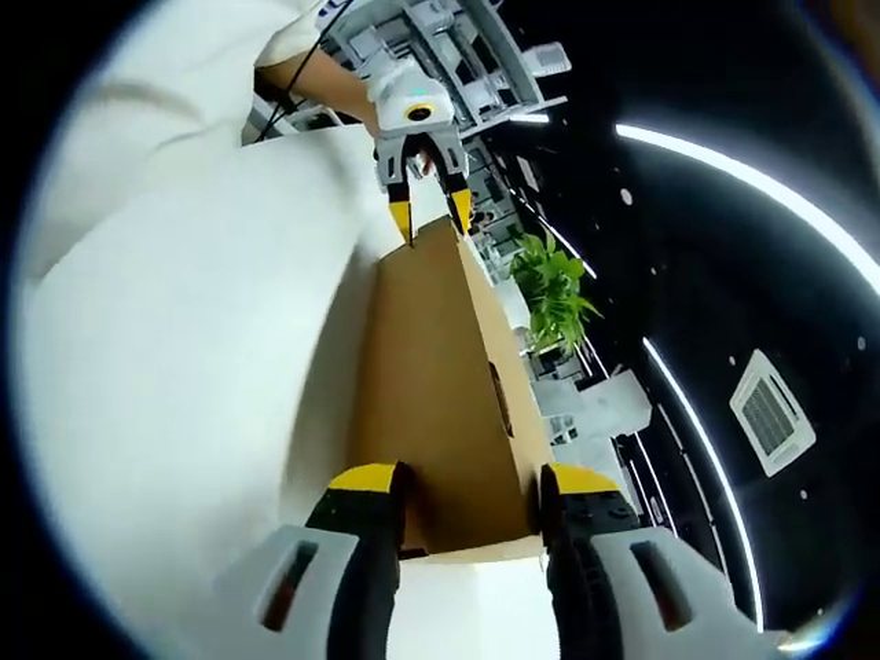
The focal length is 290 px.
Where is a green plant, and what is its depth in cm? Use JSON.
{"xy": [545, 274], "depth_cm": 76.7}
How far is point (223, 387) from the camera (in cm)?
9.0
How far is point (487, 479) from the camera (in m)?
0.101
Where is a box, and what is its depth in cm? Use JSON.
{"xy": [444, 406], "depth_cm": 13.7}
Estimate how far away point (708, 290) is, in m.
2.019
